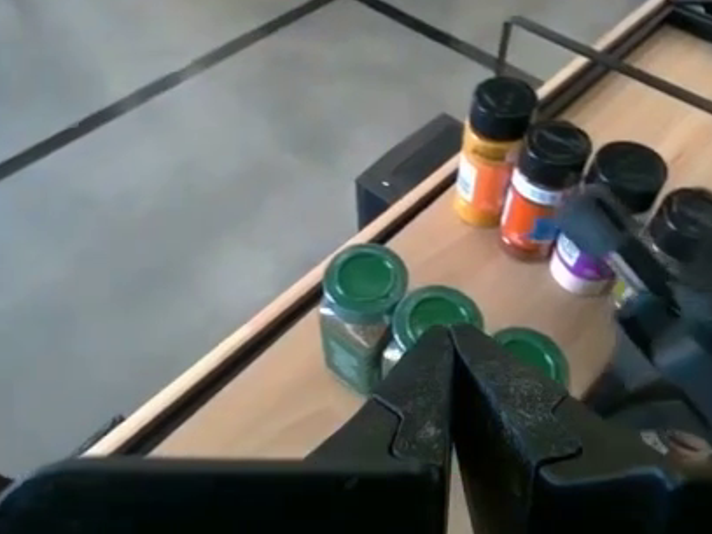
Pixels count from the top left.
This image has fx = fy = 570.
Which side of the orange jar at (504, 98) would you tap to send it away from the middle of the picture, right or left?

left

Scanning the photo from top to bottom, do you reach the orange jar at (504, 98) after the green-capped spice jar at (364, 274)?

no

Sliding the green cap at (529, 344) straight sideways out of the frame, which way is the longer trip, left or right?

left

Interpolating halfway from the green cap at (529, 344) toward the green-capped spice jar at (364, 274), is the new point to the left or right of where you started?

left

